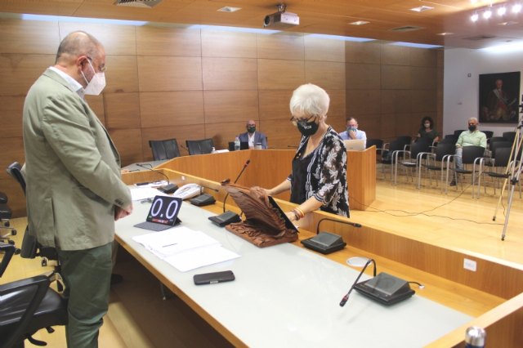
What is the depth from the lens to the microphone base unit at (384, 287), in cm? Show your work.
Edges: (353, 286), (414, 293)
Physical size parallel to the image plane: about 20.4 cm
Size in the image = sqrt((414 - 353)^2 + (293 - 286)^2) = 61 px
Focal length: about 420 px
Depth = focal length * physical size / size in the image = 420 * 20.4 / 61 = 140.5 cm
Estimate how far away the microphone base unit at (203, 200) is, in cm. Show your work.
Edges: (190, 203), (214, 197)
Physical size parallel to the image plane: about 17.9 cm
Size in the image = sqrt((214 - 190)^2 + (203 - 197)^2) = 25 px
Depth = focal length * physical size / size in the image = 420 * 17.9 / 25 = 300.7 cm
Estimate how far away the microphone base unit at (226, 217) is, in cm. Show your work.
Edges: (212, 223), (239, 214)
Physical size parallel to the image plane: about 16.1 cm
Size in the image = sqrt((239 - 212)^2 + (223 - 214)^2) = 28 px
Depth = focal length * physical size / size in the image = 420 * 16.1 / 28 = 241.5 cm
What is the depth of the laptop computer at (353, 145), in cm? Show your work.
Edges: (344, 144), (366, 144)
Physical size parallel to the image plane: about 31.5 cm
Size in the image = 366 - 344 = 22 px
Depth = focal length * physical size / size in the image = 420 * 31.5 / 22 = 601.4 cm
